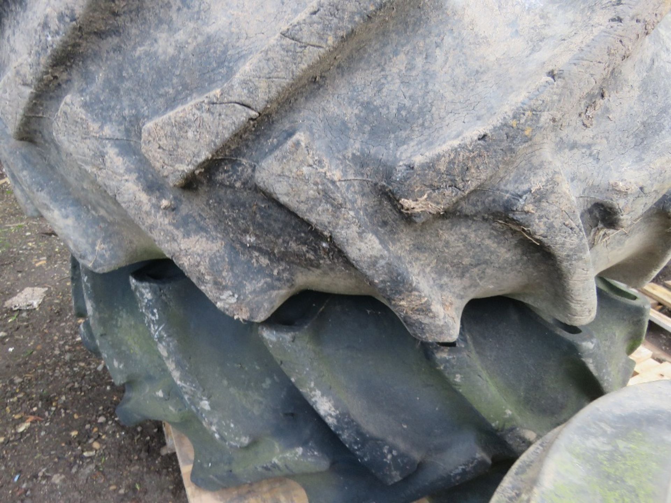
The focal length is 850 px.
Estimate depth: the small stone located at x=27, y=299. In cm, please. 201.1 centimetres
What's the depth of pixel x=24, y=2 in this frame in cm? 119.4 centimetres
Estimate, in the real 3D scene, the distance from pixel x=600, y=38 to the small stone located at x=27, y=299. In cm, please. 146.2 centimetres
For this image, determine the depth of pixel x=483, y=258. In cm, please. 115.9 centimetres
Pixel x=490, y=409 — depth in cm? 127.4 centimetres
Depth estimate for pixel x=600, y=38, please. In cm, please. 109.9 centimetres
